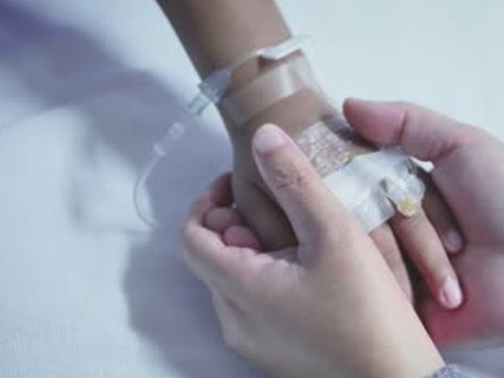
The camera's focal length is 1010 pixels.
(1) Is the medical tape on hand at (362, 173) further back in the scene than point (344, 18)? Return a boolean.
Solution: false
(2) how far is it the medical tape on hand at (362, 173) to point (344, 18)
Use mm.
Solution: 183 mm
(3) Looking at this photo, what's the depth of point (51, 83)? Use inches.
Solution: 23.5 in
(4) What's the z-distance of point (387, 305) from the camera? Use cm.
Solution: 46.2 cm
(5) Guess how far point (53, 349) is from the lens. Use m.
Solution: 0.484 m
